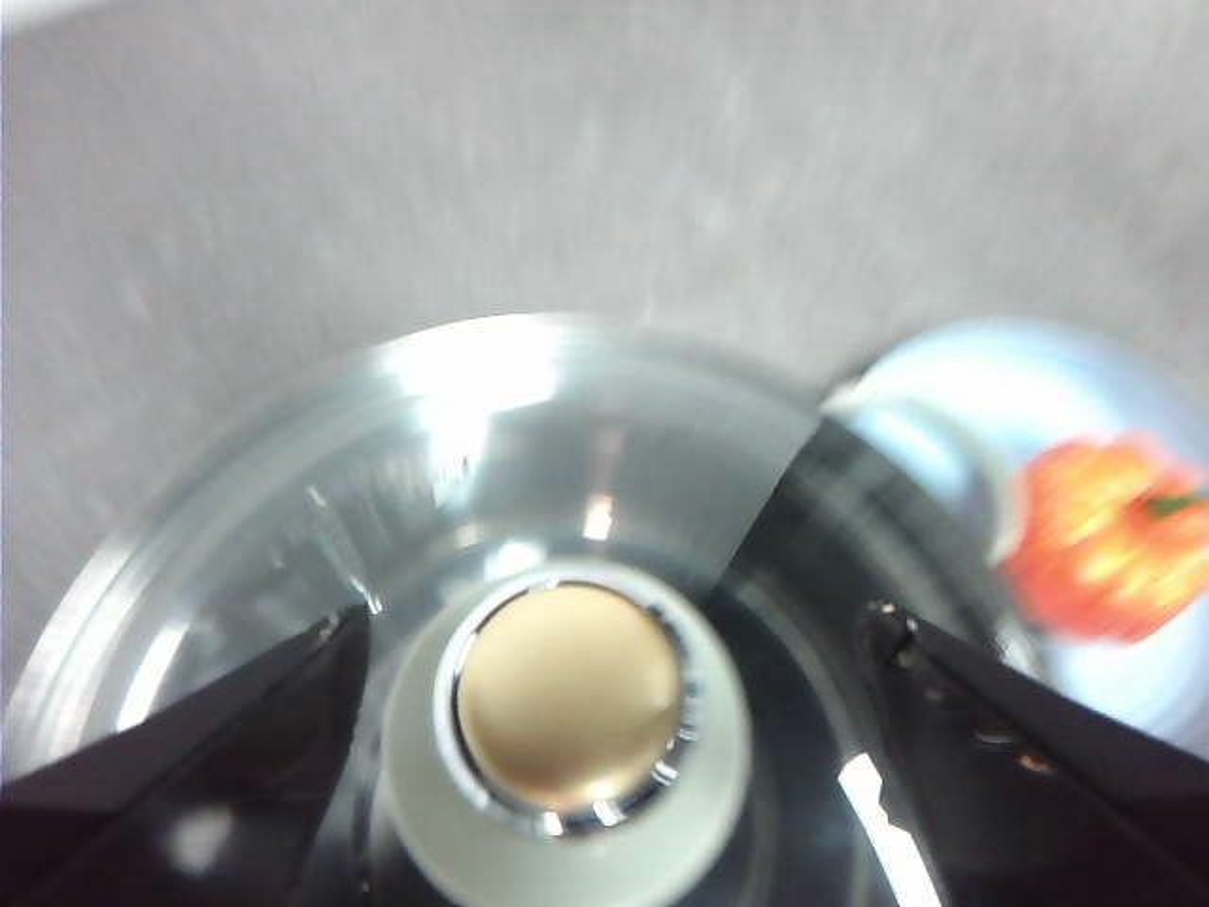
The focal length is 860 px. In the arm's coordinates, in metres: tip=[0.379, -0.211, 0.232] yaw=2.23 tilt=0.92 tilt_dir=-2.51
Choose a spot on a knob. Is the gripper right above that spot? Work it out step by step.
Knob: pixel (567, 698)
Where the gripper would land: (614, 675)
Gap right in the picture ~ -0.009 m
Gap up in the picture ~ -0.003 m
Picture right, in the arm's axes = (cos(yaw), sin(yaw)) = (cos(2.23), sin(2.23)) = (-0.612, 0.790)
Picture up, in the arm's axes = (-sin(yaw), cos(yaw)) = (-0.790, -0.612)
Move = gap right * picture right + gap up * picture up = -0.009 * (-0.612, 0.790) + (-0.003) * (-0.790, -0.612) = (0.008, -0.005) m
Goal = tip + move = (0.379, -0.211) + (0.008, -0.005) = (0.387, -0.216) m
Length of the move = sqrt(0.008**2 + (-0.005)**2) = 0.009 m
Lined up (within 0.02 m)? 0.009 < 0.02, so yes
